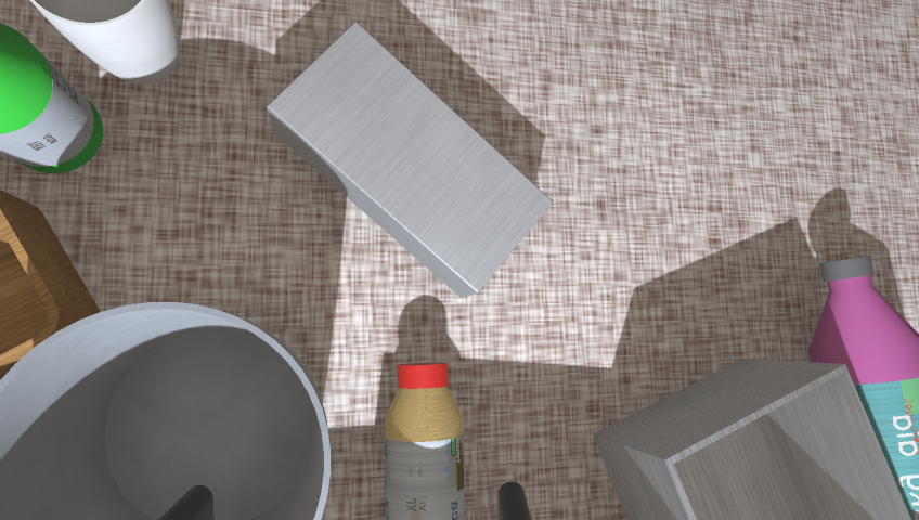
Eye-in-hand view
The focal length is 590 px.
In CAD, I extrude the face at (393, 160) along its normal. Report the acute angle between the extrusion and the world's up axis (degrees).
0 deg
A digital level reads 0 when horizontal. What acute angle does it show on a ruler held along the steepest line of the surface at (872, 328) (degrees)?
40 deg
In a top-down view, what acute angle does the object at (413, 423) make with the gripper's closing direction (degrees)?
89 deg
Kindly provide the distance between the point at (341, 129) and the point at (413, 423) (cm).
16.9cm
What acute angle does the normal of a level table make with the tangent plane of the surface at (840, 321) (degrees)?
16 deg
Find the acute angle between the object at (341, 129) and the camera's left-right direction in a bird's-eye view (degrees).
40 deg
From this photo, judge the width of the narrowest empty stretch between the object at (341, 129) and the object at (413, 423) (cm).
4.3cm
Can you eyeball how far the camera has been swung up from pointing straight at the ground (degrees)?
15 deg
